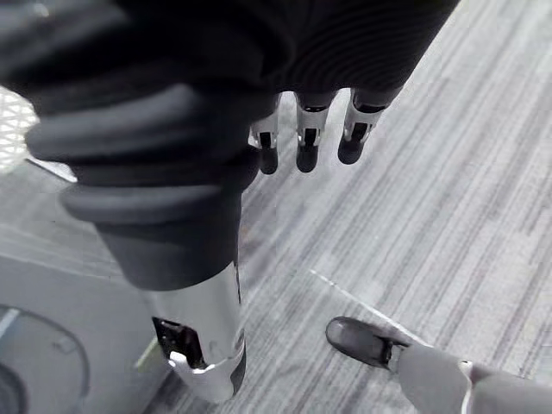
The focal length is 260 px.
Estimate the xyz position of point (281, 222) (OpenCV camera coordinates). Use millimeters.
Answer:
(33, 14, 640)

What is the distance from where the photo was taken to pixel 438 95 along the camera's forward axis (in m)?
0.64

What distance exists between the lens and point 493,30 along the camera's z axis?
66.1 centimetres

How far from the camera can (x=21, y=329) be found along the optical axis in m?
0.26

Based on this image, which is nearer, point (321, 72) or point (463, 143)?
point (321, 72)

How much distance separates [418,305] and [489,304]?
0.12 meters

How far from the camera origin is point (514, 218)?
51.2 cm

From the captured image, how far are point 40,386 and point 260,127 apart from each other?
0.40 m

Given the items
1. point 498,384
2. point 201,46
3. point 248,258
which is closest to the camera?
point 201,46

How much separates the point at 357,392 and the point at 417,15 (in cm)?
58.1

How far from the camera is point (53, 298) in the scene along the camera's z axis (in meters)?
0.27

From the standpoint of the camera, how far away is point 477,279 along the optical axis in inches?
19.52

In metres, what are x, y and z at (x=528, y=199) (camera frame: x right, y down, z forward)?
(0.522, -0.035, 0.516)

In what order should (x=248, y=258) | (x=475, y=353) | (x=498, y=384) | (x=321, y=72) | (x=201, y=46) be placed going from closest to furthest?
(x=201, y=46), (x=321, y=72), (x=498, y=384), (x=475, y=353), (x=248, y=258)

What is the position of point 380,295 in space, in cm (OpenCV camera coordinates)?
(22.8, 15.9, 52.9)

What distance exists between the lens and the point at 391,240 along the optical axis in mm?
559

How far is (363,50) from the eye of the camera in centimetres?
6.3

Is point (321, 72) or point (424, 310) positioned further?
point (424, 310)

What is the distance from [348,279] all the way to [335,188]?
0.709ft

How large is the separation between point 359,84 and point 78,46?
0.237 ft

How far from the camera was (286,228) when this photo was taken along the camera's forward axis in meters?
0.63

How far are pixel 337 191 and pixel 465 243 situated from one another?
0.28m

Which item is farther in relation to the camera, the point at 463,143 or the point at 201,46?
the point at 463,143
